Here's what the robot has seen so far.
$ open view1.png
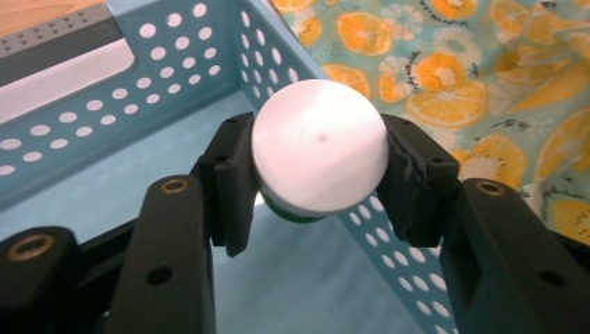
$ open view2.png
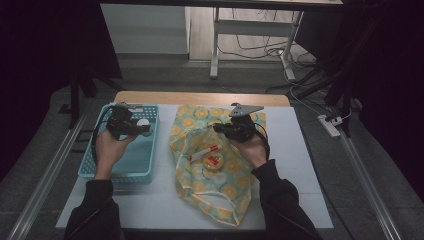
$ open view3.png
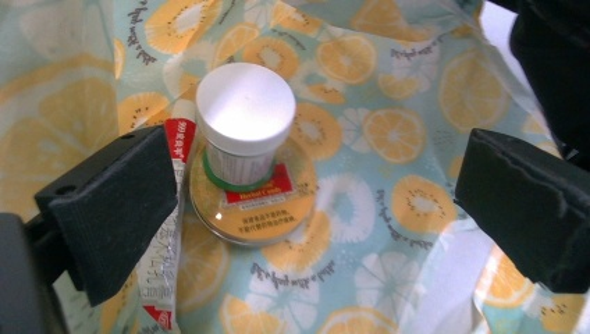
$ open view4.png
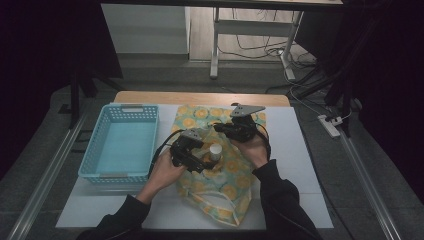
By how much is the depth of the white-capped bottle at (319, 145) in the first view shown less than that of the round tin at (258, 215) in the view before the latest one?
78mm

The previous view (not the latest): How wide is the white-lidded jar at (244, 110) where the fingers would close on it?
38mm

